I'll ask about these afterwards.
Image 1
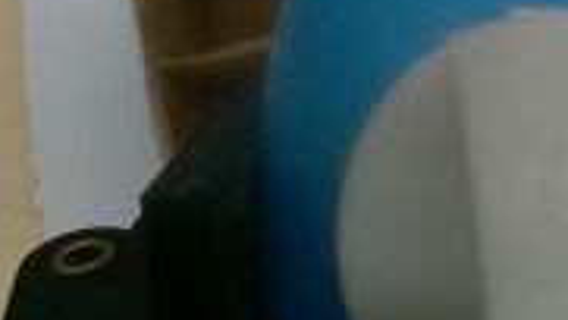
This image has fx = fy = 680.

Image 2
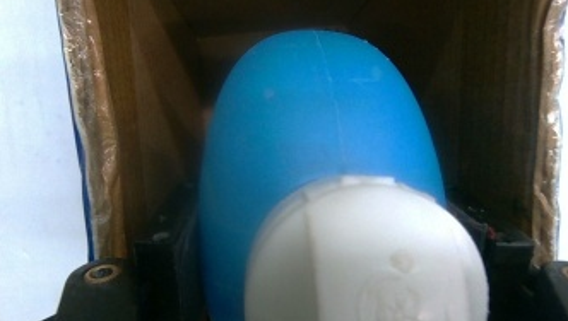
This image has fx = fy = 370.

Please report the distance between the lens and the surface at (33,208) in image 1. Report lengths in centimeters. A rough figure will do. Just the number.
50

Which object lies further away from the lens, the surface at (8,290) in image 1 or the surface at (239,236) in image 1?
surface at (8,290) in image 1

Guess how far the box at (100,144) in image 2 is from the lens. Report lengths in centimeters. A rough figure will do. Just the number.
7

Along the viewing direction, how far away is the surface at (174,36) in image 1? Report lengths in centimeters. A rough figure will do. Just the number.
35

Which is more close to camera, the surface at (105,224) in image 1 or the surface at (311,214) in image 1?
surface at (311,214) in image 1

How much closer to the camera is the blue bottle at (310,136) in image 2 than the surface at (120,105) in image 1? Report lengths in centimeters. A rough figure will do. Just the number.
42

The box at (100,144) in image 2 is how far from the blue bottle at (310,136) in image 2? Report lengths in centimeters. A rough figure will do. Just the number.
4

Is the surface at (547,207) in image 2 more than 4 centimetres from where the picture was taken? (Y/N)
Y

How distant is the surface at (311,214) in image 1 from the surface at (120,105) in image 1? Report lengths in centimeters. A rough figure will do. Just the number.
42

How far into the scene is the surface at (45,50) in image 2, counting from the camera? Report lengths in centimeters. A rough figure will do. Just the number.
23

